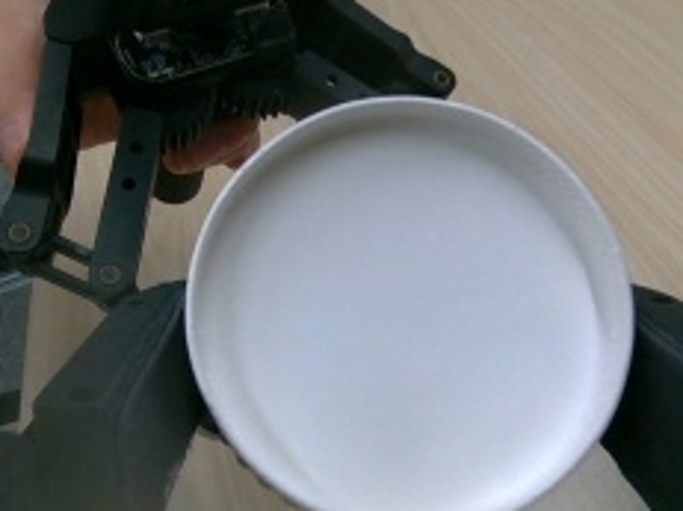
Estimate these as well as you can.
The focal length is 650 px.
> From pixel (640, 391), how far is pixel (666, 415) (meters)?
It's about 0.006 m.
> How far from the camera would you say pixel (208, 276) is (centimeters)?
That's 8.4 cm.
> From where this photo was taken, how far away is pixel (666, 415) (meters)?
0.081 m, roughly.
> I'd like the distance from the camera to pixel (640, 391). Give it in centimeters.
Estimated at 8.6 cm.
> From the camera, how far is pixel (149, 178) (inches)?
6.2 in or so.
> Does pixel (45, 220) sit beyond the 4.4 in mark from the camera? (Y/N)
Y.
